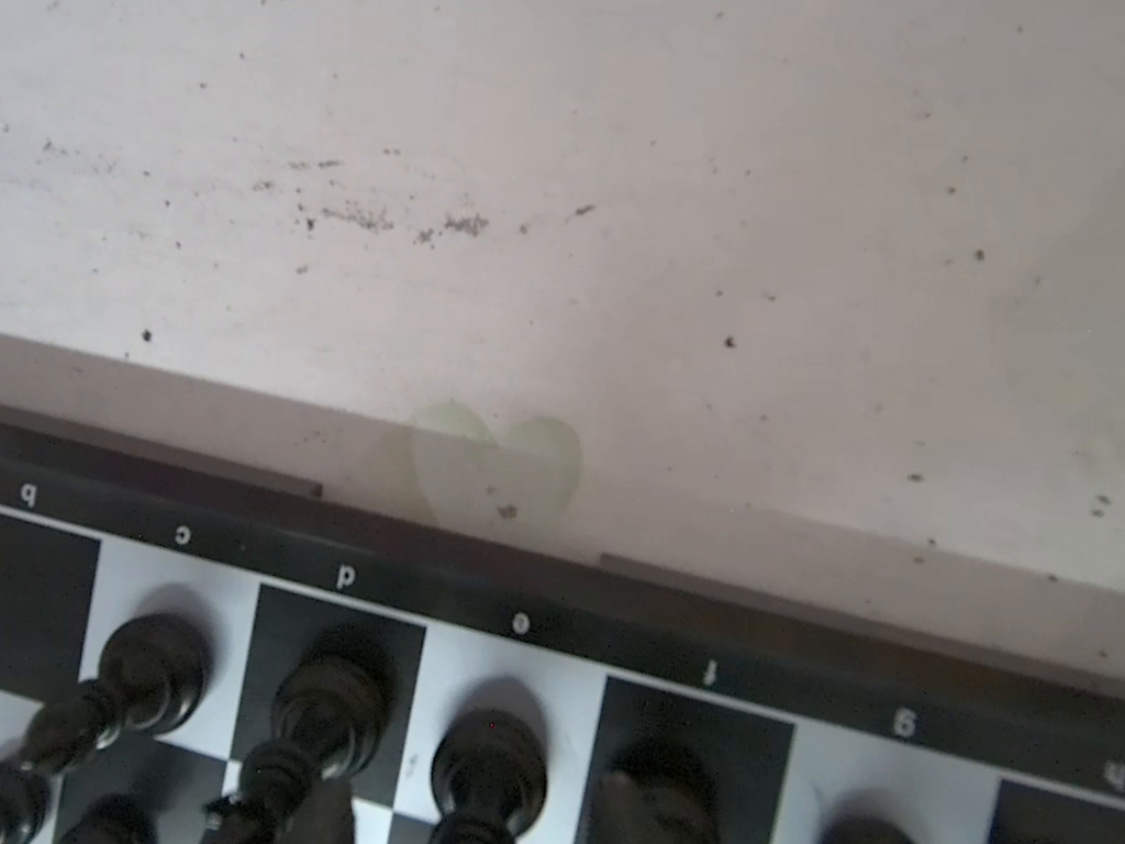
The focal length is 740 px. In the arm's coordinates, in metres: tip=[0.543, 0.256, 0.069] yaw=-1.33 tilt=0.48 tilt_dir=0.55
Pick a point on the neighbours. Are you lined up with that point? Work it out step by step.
Neighbours: at (327, 703)
Going straight down, the gripper lands at: (492, 714)
Error right in the picture ≈ -0.026 m
Error up in the picture ≈ 0.002 m
Picture right, in the arm's axes = (cos(yaw), sin(yaw)) = (cos(-1.33), sin(-1.33)) = (0.238, -0.971)
Picture up, in the arm's axes = (-sin(yaw), cos(yaw)) = (0.971, 0.238)
Move = error right * picture right + error up * picture up = -0.026 * (0.238, -0.971) + 0.002 * (0.971, 0.238) = (-0.004, 0.026) m
Target = tip + move = (0.543, 0.256) + (-0.004, 0.026) = (0.539, 0.282) m
Distance to move = sqrt((-0.004)^2 + 0.026^2) = 0.026 m
Lined up (within 0.02 m)? 0.026 >= 0.02, so no
